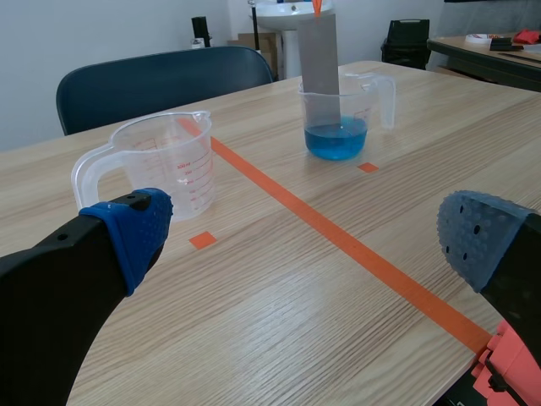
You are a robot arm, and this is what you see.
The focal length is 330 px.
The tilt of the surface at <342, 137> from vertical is 4 degrees.
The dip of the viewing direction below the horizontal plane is 34 degrees.
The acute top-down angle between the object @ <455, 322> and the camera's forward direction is 31 degrees.
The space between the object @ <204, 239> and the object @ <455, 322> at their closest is 8.3 cm.
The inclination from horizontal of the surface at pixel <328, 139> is 85 degrees.
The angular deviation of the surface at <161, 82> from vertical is 30 degrees.
